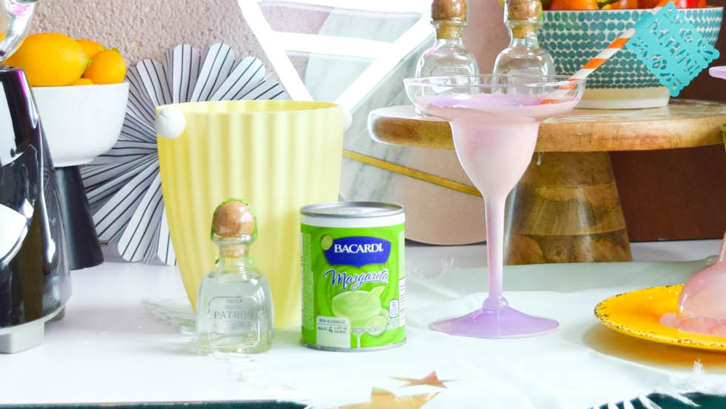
- Compared to 0.9 ft, is the yellow fluted vase seen at (x=249, y=171) wider?
- no
- i need the depth for the wooden cake stand seen at (x=572, y=171)
Measure in feet. No need to be exact.
- 5 ft
